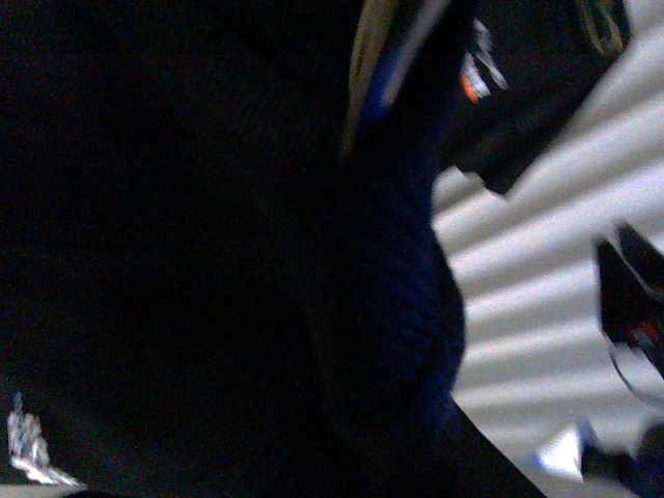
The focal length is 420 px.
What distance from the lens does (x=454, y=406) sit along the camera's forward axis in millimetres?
67

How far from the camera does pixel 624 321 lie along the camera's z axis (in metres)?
0.374

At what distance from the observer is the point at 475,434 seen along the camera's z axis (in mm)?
64

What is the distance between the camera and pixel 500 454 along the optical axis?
0.061 metres
